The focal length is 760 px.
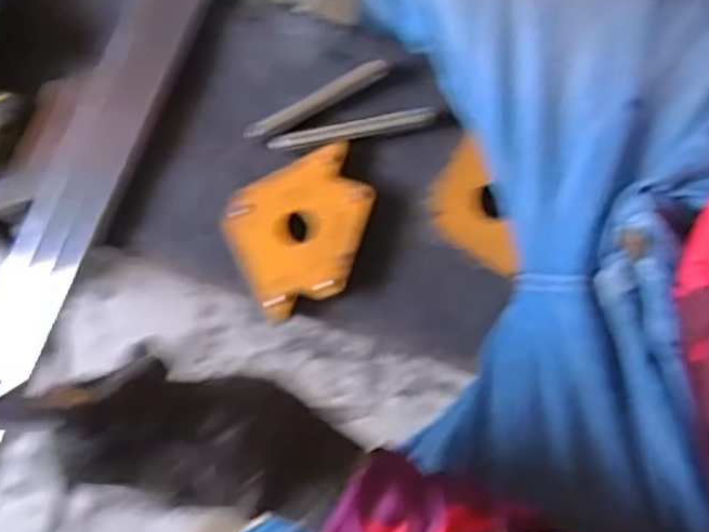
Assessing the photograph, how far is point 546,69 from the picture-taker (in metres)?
0.480

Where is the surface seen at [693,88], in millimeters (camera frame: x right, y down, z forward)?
(207, -109, 447)

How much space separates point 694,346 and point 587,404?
89 mm

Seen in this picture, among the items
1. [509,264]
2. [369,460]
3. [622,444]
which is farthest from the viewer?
[509,264]

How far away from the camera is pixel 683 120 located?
440mm

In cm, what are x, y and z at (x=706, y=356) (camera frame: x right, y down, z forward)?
(17.6, 4.5, 37.1)

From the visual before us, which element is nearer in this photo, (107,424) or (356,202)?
(107,424)

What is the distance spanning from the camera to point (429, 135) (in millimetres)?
615

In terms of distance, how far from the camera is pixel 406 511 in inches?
14.52

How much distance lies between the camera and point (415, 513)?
36.9 cm

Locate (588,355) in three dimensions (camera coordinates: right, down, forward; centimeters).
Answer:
(14.1, 5.4, 45.0)

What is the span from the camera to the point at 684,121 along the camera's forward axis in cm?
44.0

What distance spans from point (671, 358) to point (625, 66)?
0.601 feet

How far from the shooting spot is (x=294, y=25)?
642 millimetres

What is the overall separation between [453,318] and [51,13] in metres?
0.430

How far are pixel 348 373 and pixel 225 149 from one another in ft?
1.436

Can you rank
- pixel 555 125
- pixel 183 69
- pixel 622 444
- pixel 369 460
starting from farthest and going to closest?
pixel 183 69, pixel 555 125, pixel 622 444, pixel 369 460

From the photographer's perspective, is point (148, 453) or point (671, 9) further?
point (671, 9)

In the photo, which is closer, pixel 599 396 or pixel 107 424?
pixel 107 424

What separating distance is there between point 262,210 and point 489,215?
0.592ft

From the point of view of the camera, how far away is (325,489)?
38.0 cm

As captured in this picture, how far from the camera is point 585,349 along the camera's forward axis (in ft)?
1.484
